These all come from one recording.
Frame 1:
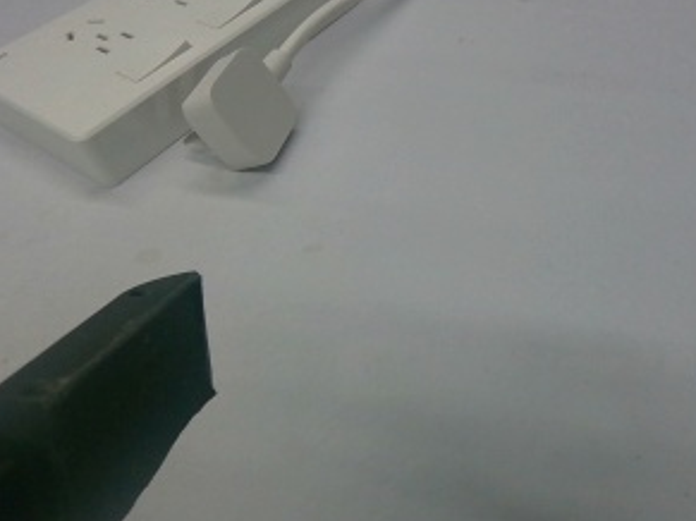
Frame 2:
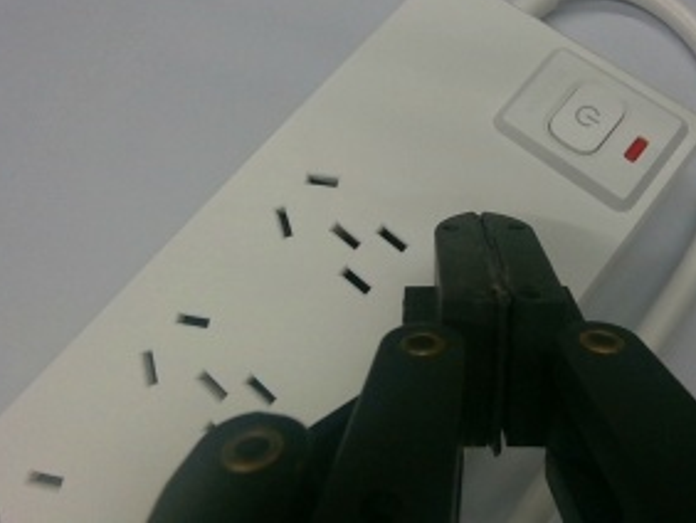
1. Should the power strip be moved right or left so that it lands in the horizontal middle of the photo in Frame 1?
right
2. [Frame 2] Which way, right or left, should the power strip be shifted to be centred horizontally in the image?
left
